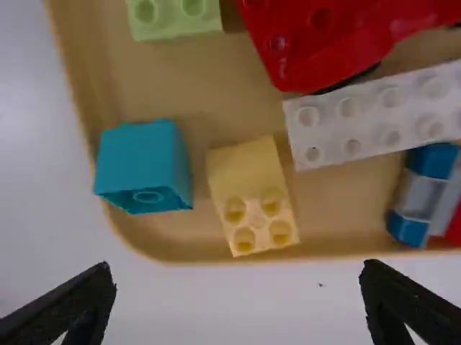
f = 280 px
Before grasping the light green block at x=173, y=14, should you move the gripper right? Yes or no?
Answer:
no
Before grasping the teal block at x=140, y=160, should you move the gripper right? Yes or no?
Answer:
no
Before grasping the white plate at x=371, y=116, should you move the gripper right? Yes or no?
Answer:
yes
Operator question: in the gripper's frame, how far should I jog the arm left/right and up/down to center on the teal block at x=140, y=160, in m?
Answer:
0.040 left, 0.028 up
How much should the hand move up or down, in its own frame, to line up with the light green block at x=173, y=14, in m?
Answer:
0.080 up
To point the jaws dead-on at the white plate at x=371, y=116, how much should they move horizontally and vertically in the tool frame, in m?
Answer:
0.052 right, 0.046 up
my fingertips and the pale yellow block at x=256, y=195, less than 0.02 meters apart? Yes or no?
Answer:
no
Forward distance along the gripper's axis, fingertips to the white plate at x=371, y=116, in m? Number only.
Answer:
0.038
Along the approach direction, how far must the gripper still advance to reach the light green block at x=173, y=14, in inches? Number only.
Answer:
1.6
